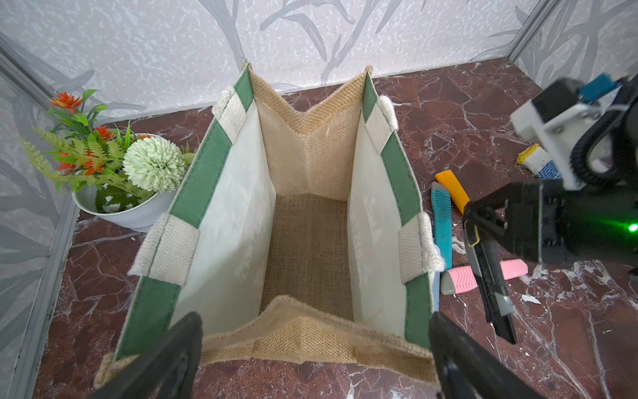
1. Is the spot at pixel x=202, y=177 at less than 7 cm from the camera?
Nope
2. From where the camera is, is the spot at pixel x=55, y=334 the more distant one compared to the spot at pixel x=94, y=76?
Nope
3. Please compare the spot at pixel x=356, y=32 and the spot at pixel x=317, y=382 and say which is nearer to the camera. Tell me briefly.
The spot at pixel x=317, y=382, it seems.
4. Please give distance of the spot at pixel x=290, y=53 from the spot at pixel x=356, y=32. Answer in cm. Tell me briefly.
approx 16.7 cm
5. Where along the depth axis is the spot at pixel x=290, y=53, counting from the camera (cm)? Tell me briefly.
I'd say 53.5 cm.
